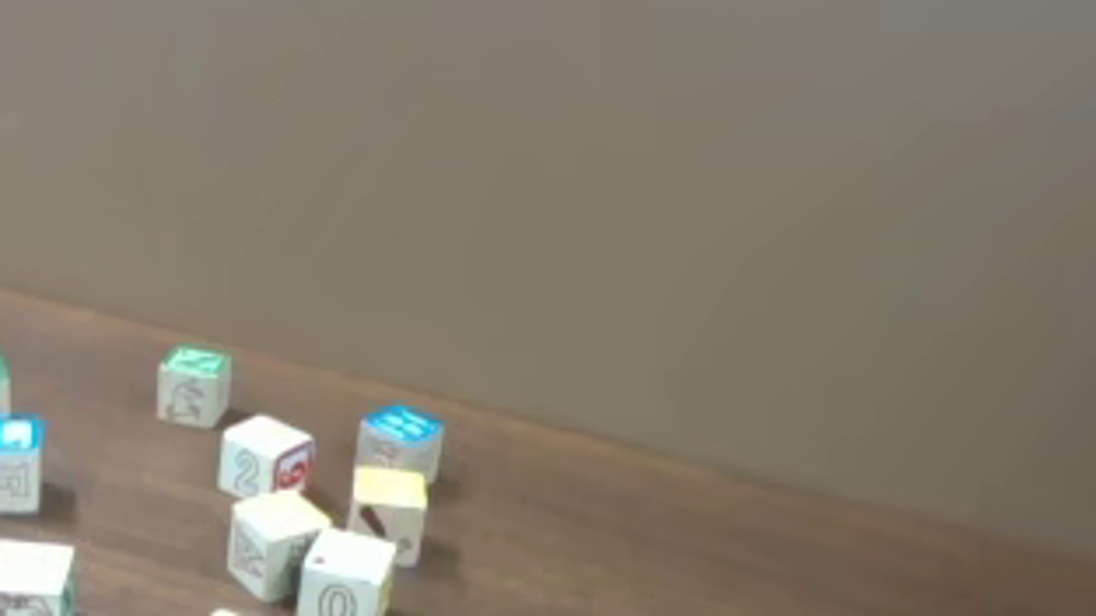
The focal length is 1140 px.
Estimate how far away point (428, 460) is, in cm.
52.8
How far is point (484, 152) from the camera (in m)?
0.59
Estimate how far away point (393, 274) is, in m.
0.63
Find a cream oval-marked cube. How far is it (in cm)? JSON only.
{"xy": [348, 561], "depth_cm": 42.3}
